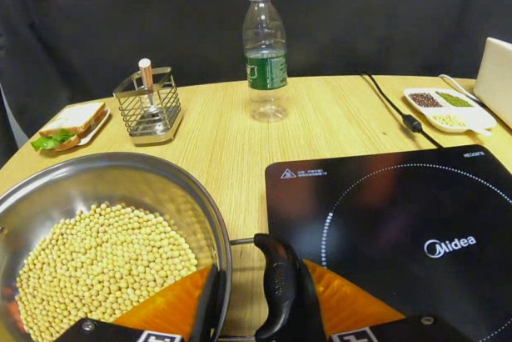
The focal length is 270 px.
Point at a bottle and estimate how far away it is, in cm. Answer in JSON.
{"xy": [264, 28], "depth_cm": 34.8}
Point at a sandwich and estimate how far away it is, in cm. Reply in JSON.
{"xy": [79, 118], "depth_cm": 43.0}
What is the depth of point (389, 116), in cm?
42.1
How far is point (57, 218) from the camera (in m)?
0.232
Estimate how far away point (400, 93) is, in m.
0.490
